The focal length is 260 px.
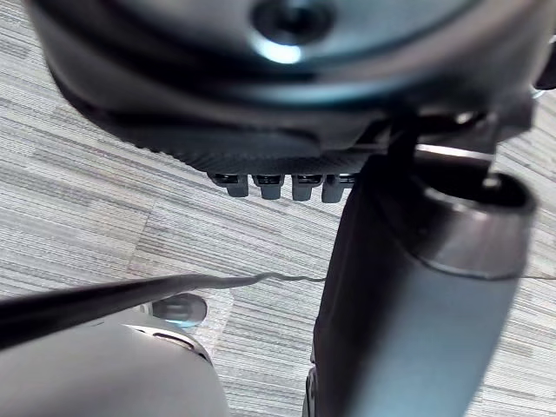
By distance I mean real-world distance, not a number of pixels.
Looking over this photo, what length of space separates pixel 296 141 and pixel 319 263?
58.7 cm

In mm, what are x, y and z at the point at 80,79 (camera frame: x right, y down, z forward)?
(-41, -28, 51)

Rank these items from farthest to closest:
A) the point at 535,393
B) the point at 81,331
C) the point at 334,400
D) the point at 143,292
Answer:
the point at 535,393 → the point at 81,331 → the point at 143,292 → the point at 334,400

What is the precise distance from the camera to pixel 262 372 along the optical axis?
584mm

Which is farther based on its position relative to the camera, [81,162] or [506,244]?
[81,162]

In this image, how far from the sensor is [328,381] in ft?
0.22

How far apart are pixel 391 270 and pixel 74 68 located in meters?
0.07

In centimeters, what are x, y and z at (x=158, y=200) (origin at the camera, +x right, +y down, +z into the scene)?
(-27.8, -4.7, 54.9)

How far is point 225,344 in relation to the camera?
0.56m

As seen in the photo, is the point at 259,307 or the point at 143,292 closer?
the point at 143,292

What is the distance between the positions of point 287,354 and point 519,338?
0.78 metres

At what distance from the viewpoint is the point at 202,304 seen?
0.54m

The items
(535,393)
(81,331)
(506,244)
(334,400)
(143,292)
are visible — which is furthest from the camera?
(535,393)

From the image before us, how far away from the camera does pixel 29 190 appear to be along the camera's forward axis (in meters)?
0.50

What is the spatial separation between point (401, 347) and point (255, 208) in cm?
55.6

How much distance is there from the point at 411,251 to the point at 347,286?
0.02m

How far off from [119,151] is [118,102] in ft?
1.95

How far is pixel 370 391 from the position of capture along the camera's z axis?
2.38 inches

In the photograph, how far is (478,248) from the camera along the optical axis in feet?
0.15

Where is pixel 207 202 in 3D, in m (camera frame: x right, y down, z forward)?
(-0.182, -0.043, 0.571)

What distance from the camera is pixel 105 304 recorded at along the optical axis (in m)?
0.07

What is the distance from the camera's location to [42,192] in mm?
502

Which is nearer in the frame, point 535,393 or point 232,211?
point 232,211
